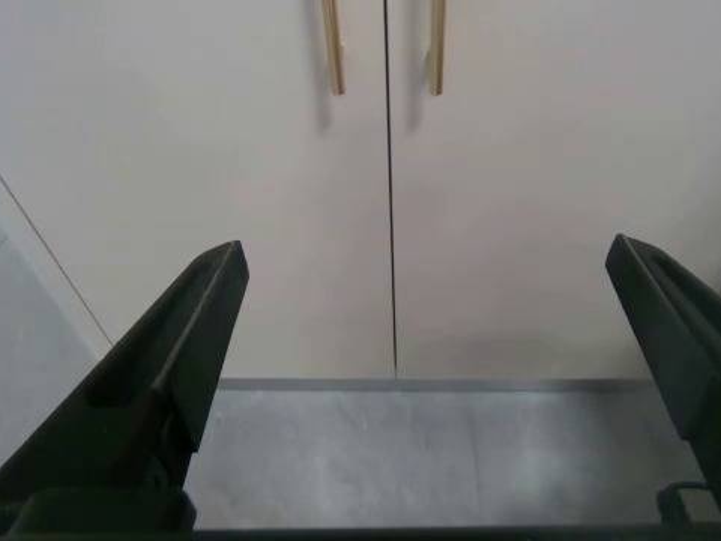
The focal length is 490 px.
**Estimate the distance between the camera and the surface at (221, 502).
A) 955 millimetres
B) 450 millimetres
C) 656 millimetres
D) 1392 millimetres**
C

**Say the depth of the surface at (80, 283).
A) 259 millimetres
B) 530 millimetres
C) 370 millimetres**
B

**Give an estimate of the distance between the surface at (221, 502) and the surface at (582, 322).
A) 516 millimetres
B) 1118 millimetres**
A

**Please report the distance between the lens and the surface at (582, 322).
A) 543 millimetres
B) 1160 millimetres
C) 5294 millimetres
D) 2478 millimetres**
A

